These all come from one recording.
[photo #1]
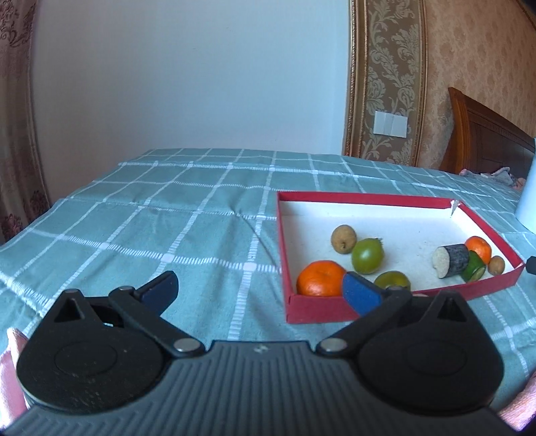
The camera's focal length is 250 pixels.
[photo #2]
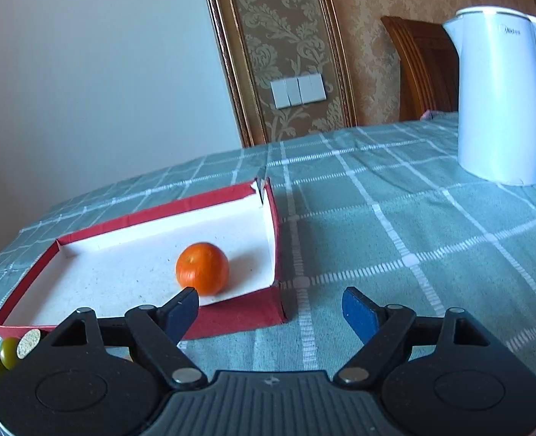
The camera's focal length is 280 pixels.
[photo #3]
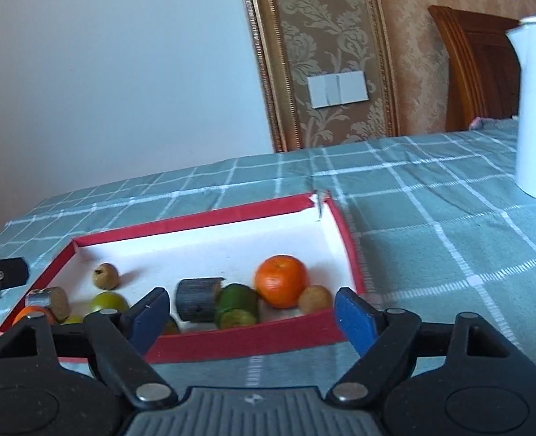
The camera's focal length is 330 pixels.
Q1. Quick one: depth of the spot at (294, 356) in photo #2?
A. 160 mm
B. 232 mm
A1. A

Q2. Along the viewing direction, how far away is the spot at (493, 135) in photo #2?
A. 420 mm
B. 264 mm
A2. B

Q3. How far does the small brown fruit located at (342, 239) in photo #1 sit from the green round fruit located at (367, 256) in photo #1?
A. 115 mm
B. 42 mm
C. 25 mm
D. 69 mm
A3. B

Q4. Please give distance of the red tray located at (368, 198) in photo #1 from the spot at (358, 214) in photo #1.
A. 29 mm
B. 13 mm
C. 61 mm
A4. A

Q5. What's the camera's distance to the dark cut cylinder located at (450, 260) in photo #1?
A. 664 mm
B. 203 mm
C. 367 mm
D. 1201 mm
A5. B

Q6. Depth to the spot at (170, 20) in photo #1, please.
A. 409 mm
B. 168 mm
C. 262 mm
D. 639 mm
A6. D

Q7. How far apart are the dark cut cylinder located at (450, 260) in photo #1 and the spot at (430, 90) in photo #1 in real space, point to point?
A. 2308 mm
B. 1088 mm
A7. B

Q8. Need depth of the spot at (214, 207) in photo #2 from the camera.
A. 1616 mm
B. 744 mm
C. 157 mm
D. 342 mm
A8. D

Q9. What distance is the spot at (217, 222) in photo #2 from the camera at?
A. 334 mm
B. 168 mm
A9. A

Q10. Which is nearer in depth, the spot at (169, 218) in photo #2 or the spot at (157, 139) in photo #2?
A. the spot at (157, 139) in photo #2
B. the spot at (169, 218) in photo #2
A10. B

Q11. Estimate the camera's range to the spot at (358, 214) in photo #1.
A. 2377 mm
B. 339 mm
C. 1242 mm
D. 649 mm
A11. B

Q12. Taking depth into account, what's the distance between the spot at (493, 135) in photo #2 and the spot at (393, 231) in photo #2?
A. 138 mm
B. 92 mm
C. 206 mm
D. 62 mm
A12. C

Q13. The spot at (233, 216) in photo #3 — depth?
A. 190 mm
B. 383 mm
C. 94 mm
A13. B

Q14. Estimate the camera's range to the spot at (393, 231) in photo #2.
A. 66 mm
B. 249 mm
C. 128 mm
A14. B

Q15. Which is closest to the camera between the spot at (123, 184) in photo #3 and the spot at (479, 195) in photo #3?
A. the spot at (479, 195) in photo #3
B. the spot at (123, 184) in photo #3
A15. A

